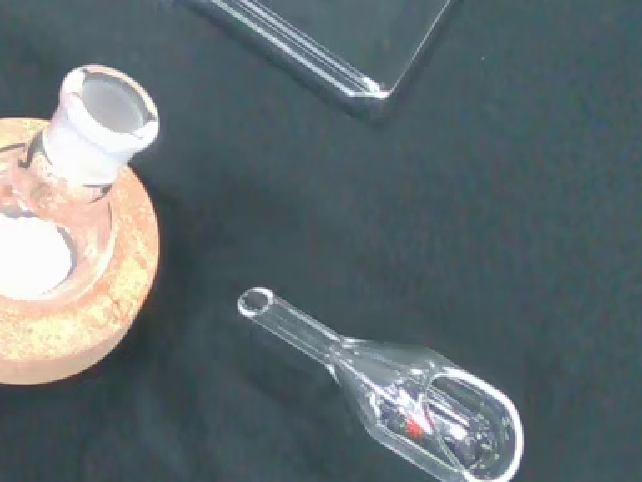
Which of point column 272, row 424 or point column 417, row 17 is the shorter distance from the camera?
Point column 272, row 424.
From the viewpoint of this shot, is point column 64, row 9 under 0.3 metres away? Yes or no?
No.
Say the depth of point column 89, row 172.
Approx. 0.265 metres.
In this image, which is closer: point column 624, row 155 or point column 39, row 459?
Point column 39, row 459.
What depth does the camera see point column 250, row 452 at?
Approx. 0.329 metres.
